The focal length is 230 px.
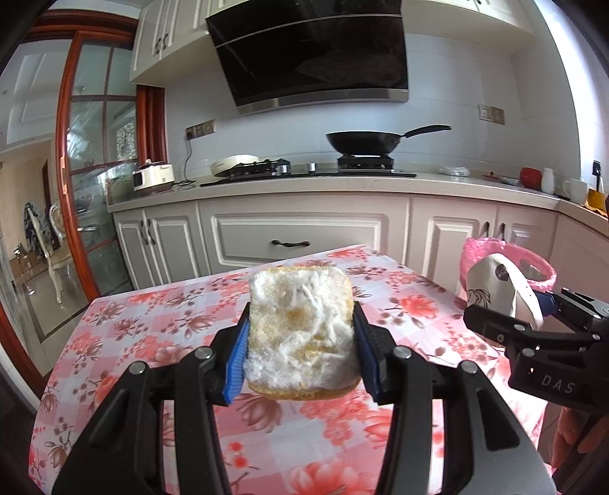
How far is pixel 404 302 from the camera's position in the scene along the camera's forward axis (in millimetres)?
400

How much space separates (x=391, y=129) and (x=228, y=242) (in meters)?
0.939

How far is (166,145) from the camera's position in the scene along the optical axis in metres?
1.417

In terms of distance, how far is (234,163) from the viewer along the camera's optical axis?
100.9cm

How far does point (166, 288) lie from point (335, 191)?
0.523m

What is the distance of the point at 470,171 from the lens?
920mm

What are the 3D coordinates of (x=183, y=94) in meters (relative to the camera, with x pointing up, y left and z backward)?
(1.113, 0.853, -1.235)

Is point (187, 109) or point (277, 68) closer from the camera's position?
point (277, 68)

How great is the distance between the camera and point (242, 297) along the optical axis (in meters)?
0.455

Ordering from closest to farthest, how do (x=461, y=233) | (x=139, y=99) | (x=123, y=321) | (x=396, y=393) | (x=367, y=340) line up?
(x=396, y=393)
(x=367, y=340)
(x=123, y=321)
(x=461, y=233)
(x=139, y=99)

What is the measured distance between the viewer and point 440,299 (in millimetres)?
389

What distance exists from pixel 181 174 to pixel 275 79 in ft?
3.127

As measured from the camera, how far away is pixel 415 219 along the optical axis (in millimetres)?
622

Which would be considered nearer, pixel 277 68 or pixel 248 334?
pixel 248 334

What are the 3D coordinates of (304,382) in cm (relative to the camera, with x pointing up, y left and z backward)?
(-5.2, 0.0, -8.2)

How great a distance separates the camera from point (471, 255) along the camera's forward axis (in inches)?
14.77

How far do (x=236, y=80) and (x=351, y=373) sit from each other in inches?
51.76

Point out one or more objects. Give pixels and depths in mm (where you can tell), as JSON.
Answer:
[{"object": "cup", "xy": [499, 289], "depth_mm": 124}, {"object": "worktop", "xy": [152, 324], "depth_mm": 365}, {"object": "bin", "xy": [476, 251]}]
